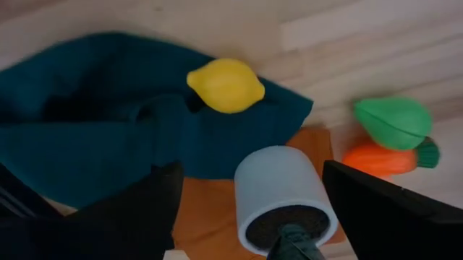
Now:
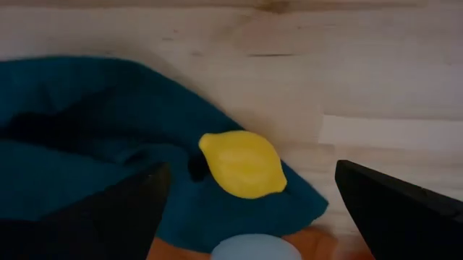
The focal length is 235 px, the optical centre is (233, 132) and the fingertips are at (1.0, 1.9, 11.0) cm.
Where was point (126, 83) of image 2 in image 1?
[114, 52]
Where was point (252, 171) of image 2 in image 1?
[234, 88]
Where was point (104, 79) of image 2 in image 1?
[97, 53]
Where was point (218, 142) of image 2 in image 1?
[201, 75]
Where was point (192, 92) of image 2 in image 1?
[167, 43]
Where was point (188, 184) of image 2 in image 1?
[190, 118]
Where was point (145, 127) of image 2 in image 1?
[142, 85]
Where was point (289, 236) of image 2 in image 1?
[290, 141]
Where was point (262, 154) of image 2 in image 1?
[238, 71]
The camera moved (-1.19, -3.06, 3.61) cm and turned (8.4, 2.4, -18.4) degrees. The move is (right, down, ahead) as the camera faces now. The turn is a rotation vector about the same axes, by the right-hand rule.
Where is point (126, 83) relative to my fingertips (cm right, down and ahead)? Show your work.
In image 1: (114, 52)
Lens distortion: small
Without the rotation = (114, 52) rotated by (-8.4, -2.4, 18.4) degrees = (133, 54)
Disparity in y = 54 - 83 = -29 px
Pixels from centre = 54 - 132 = -78 px
Depth = (focal length * move down - pixels from centre * move ahead) / disparity = (235 * (-3.06) - (-78) * 3.61) / (-29) = (-719.1 - (-281.58)) / (-29) = -437.52 / (-29) = 15.1 cm
Right of the camera = (x - centre x) * depth / focal length = (126 - 233) * 15.1 / 235 = -6.9 cm
Down from the camera = (y - centre y) * depth / focal length = (83 - 132) * 15.1 / 235 = -3.1 cm
From the fingertips = (right, down, depth) - fingertips = (-6.9, -3.1, 15.1) - (1.0, 1.9, 11.0) = (-7.9, -5.0, 4.1) cm
Between the fingers? no
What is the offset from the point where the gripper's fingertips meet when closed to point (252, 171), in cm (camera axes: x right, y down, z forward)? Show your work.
In image 1: (234, 88)
Lens distortion: small
Without the rotation = (234, 88) rotated by (-8.4, -2.4, 18.4) degrees = (233, 123)
Disparity in y = 123 - 171 = -48 px
Pixels from centre = 123 - 132 = -9 px
Depth = (focal length * move down - pixels from centre * move ahead) / disparity = (235 * (-3.06) - (-9) * 3.61) / (-48) = (-719.1 - (-32.49)) / (-48) = -686.61 / (-48) = 14.3 cm
Right of the camera = (x - centre x) * depth / focal length = (252 - 233) * 14.3 / 235 = 1.2 cm
Down from the camera = (y - centre y) * depth / focal length = (171 - 132) * 14.3 / 235 = 2.4 cm
From the fingertips = (right, down, depth) - fingertips = (1.2, 2.4, 14.3) - (1.0, 1.9, 11.0) = (0.2, 0.5, 3.3) cm
Between the fingers? no
